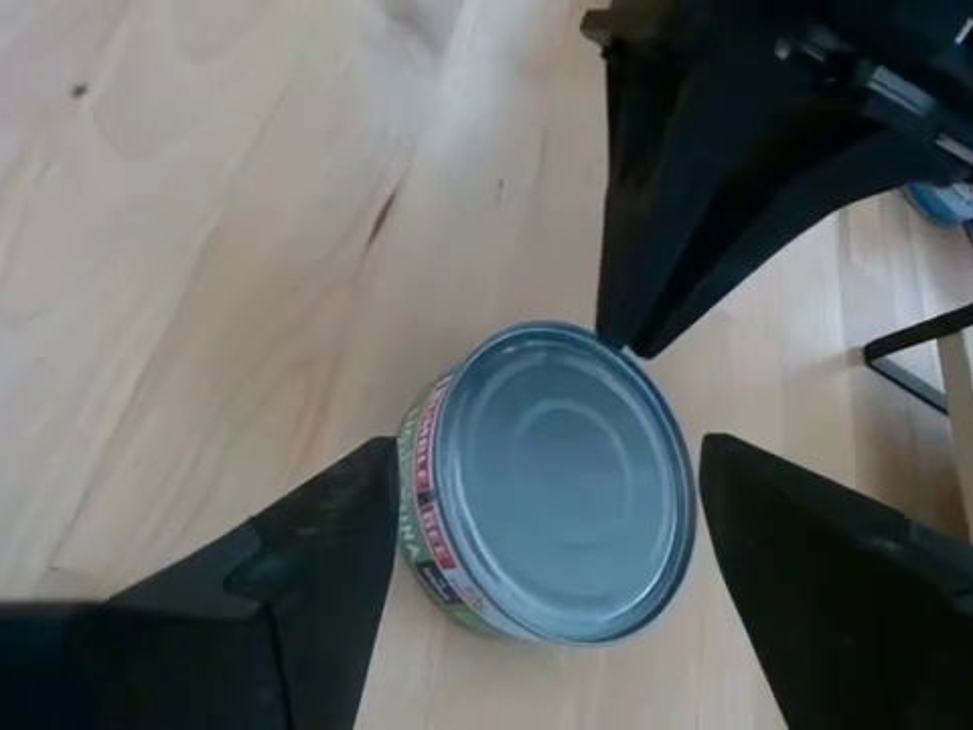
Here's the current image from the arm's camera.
What left-right shift would put the TCP in line with the tin at (554, 477)?

8 mm to the right, more or less.

What's the along-axis gap between the gripper tips and the tin at (554, 477)?

53 mm more.

